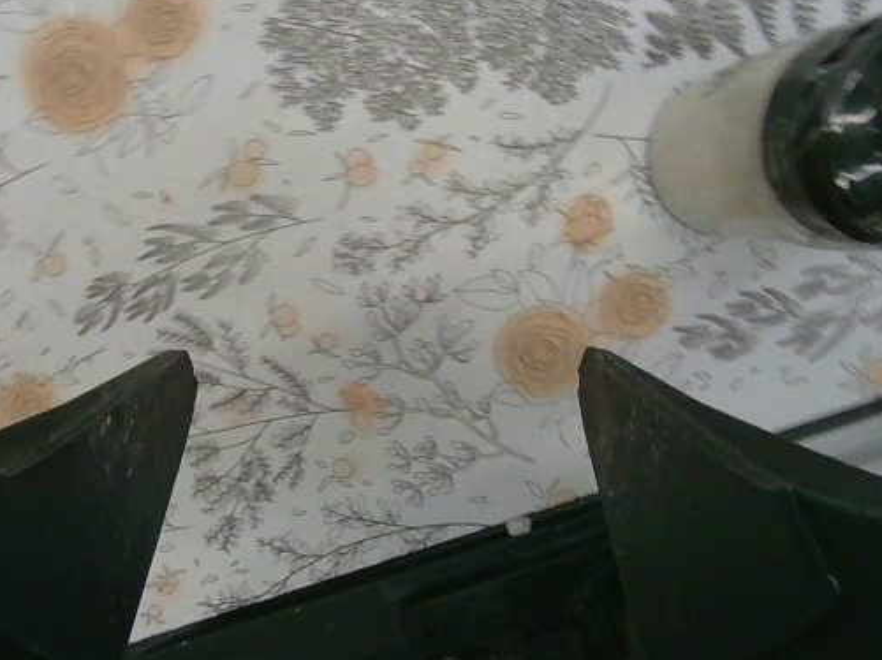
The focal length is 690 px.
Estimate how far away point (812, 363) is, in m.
0.280
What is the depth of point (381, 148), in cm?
27.5
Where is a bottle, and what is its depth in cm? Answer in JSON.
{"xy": [815, 143], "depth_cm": 16.5}
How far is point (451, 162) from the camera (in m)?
0.275
